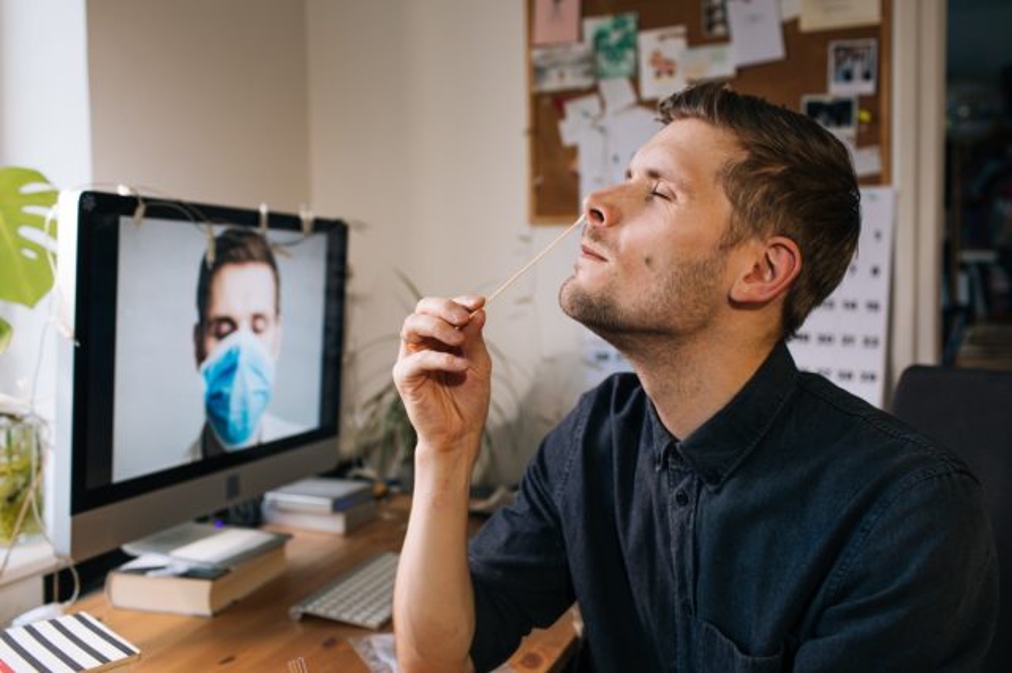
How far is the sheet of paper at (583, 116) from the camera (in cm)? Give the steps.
Edge pixels: (598, 94), (561, 141)
Real size ≈ 13.8 cm
Apparent size = √((598 - 561)² + (141 - 94)²) = 60 px
Focal length ≈ 850 px
Distance = focal length × real size / apparent size = 850 × 13.8 / 60 = 195.5 cm
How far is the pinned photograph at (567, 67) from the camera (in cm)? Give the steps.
Edge pixels: (530, 67), (595, 67)
Real size ≈ 15.1 cm
Apparent size = 595 - 530 = 65 px
Distance = focal length × real size / apparent size = 850 × 15.1 / 65 = 197.5 cm
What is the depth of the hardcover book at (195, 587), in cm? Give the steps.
Edge pixels: (106, 594), (284, 572)
Real size ≈ 28.8 cm
Apparent size = √((284 - 106)² + (594 - 572)²) = 179 px
Distance = focal length × real size / apparent size = 850 × 28.8 / 179 = 136.8 cm
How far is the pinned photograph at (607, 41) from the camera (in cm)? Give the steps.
Edge pixels: (610, 15), (610, 78)
Real size ≈ 14.5 cm
Apparent size = 78 - 15 = 63 px
Distance = focal length × real size / apparent size = 850 × 14.5 / 63 = 195.6 cm
